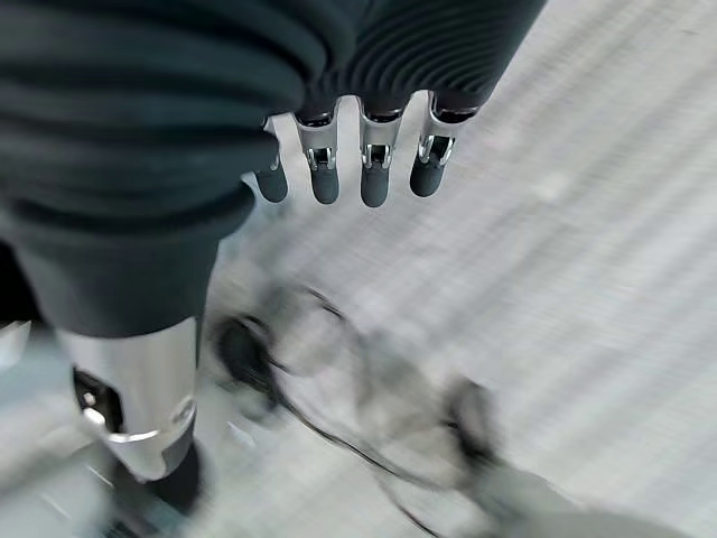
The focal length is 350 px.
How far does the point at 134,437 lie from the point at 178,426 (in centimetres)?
1.9

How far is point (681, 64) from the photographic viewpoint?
531mm

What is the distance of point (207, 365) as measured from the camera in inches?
23.52

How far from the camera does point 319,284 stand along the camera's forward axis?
0.583 meters

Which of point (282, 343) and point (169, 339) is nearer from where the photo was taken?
point (169, 339)

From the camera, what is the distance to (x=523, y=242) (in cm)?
55.1

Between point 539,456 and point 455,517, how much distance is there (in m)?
0.159

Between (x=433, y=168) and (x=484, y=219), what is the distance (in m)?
0.433

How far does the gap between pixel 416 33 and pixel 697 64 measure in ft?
2.485

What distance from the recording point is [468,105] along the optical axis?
0.105 m

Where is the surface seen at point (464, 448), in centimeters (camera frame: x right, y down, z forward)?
(19.3, 25.4, 55.3)

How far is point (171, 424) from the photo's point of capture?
0.101m

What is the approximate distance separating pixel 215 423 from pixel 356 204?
433 millimetres

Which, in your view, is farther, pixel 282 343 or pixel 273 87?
pixel 282 343

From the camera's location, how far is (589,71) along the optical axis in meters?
0.546

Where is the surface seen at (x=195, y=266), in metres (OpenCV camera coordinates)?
(-0.029, -0.004, 0.070)

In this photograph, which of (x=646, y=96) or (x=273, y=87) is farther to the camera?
(x=646, y=96)

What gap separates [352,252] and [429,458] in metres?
0.349

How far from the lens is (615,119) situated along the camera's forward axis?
541 mm

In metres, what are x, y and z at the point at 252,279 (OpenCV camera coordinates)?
(-0.148, -0.011, 0.594)

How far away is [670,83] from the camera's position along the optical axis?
533mm
